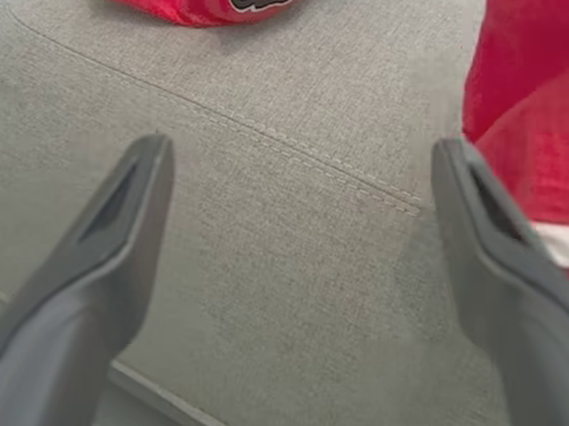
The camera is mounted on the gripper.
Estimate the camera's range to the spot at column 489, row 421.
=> That's 34 centimeters.
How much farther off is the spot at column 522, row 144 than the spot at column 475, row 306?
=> 12 centimeters farther.
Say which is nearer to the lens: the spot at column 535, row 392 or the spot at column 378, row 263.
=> The spot at column 535, row 392 is closer to the camera.
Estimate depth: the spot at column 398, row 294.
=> Close to 33 centimeters.
